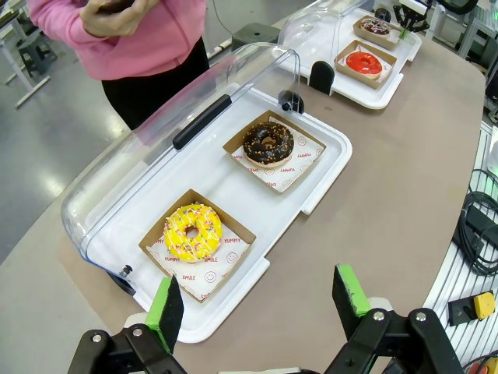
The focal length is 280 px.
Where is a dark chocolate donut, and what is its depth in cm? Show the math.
Location: (267, 153)
Edges: (246, 154), (290, 131)
Apparent size = √((290 − 246)² + (154 − 131)²) = 50 px
True size ≈ 9.3 cm
Distance = focal length × true size / apparent size = 280 × 9.3 / 50 = 52.1 cm
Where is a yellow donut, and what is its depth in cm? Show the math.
Location: (191, 217)
Edges: (164, 232), (222, 232)
Apparent size = 222 − 164 = 58 px
True size ≈ 9.1 cm
Distance = focal length × true size / apparent size = 280 × 9.1 / 58 = 43.9 cm
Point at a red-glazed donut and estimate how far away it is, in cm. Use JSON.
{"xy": [363, 62], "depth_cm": 60.3}
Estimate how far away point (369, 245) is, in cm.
43.5
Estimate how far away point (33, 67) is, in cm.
239.3
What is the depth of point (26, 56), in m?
2.414
